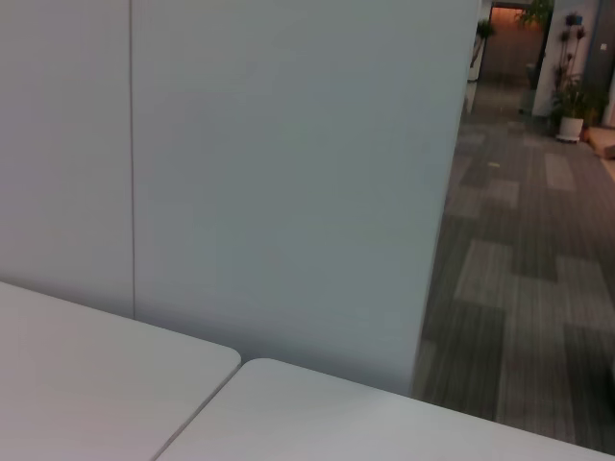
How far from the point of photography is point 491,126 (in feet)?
21.650

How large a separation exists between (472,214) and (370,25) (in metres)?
3.228

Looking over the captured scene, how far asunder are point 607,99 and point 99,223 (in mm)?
5970

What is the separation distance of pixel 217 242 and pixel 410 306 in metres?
0.252

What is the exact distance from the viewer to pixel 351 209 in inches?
25.91

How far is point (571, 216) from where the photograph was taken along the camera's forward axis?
12.184 ft

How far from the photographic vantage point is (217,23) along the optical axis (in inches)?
25.46

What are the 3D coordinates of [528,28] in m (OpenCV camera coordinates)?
(2.529, -2.281, 6.567)

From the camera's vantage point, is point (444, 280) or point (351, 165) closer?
point (351, 165)

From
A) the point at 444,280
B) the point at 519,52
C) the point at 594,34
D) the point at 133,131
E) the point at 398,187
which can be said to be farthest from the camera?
the point at 519,52

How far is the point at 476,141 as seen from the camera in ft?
19.042

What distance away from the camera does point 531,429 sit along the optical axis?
172.5 centimetres

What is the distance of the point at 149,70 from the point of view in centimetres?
69.5

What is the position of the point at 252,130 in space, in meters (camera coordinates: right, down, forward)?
(-0.056, -0.119, 0.672)

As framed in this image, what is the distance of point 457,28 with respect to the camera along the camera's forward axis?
55.9 cm

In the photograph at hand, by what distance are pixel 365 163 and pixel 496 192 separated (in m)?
3.756

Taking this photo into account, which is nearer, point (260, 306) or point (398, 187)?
point (398, 187)

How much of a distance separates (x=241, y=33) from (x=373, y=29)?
0.147m

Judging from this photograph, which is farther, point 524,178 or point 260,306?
point 524,178

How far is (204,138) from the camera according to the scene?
2.291 ft

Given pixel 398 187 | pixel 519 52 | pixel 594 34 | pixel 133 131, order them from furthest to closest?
pixel 519 52 > pixel 594 34 > pixel 133 131 > pixel 398 187

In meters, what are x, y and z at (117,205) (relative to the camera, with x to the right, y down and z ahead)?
(-0.242, -0.037, 0.777)

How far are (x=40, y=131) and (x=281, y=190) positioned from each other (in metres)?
0.347
